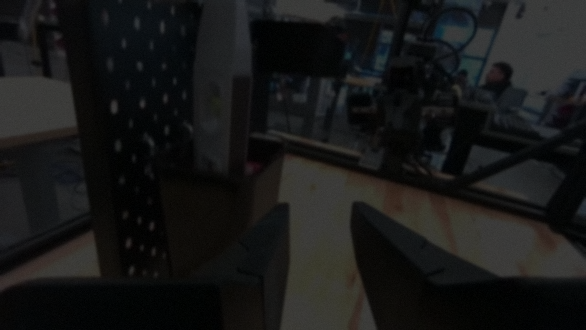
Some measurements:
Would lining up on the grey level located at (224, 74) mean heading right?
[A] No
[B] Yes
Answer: [A] No
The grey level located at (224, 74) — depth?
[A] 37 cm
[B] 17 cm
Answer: [B] 17 cm
